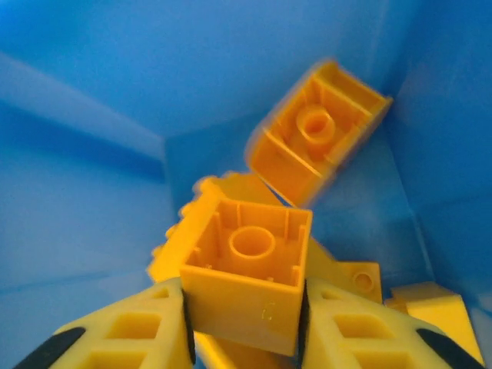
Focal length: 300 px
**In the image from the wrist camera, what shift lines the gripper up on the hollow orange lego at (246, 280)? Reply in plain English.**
0.1 centimetres left and 2.0 centimetres up.

